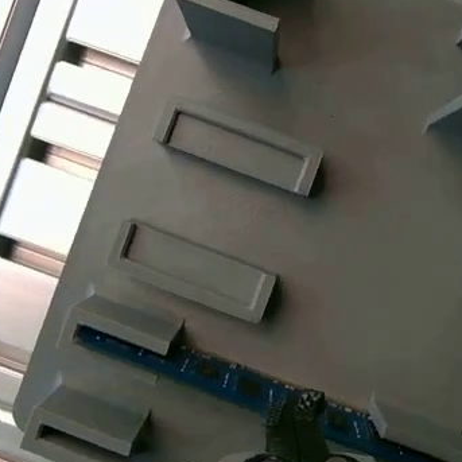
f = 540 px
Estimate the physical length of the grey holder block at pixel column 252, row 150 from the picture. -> It comes to about 57 mm.
